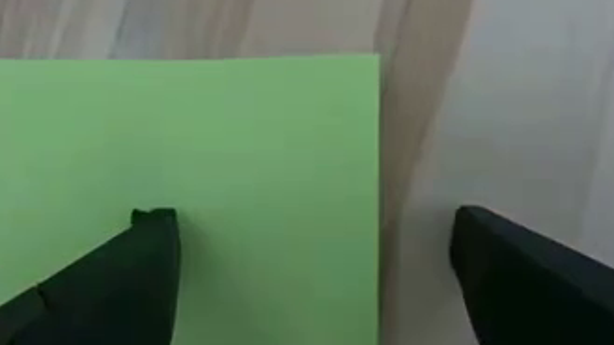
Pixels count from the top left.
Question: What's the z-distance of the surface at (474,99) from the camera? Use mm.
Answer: 115

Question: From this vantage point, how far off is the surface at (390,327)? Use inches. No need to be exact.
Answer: 5

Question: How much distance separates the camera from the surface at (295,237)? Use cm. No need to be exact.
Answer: 11

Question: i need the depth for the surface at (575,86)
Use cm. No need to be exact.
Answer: 12

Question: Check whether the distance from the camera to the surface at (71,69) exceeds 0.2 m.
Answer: No.

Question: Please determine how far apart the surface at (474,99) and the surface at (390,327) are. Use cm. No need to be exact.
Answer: 5

